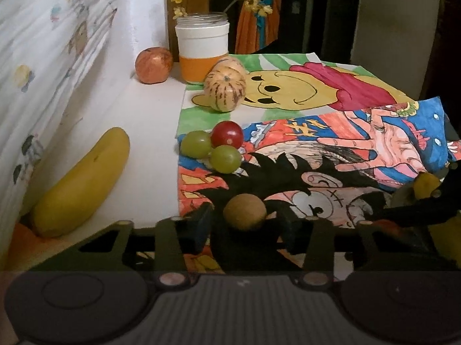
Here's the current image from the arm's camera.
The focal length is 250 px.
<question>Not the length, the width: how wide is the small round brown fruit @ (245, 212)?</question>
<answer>The small round brown fruit @ (245, 212): about 1.0 inches.</answer>
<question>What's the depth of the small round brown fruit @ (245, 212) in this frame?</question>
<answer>That's 5.8 inches.</answer>
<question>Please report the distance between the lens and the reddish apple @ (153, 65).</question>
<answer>Depth: 13.5 inches.</answer>
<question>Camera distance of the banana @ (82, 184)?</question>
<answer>I'd say 5.9 inches.</answer>
